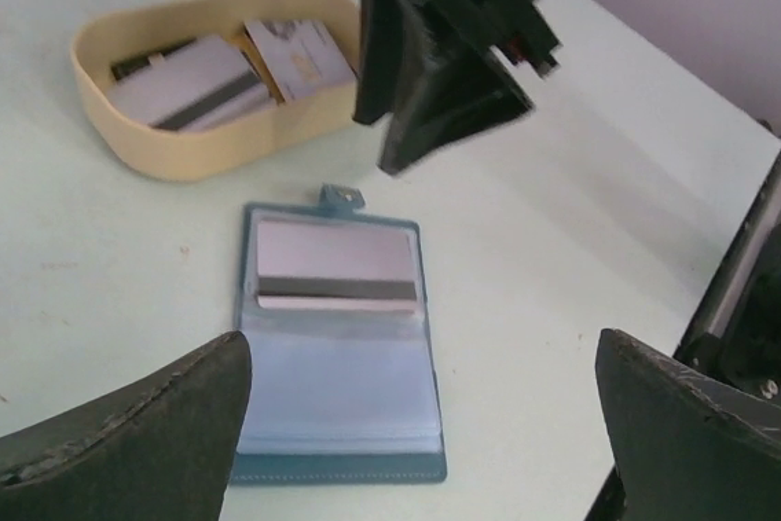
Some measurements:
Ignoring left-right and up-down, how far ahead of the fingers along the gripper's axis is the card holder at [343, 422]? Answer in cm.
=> approx. 4.1 cm
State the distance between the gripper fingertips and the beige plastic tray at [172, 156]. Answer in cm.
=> approx. 22.0 cm
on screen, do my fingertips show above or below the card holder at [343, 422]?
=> above
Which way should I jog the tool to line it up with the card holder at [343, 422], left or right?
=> left
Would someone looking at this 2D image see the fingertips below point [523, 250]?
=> yes
